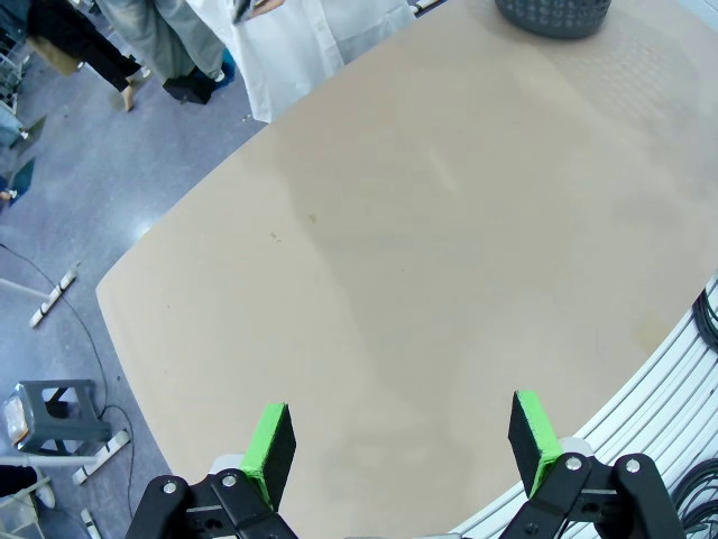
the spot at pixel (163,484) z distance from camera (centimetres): 8.8
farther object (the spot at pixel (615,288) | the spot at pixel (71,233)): spot at pixel (71,233)
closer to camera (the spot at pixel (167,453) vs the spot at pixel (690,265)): spot at pixel (690,265)
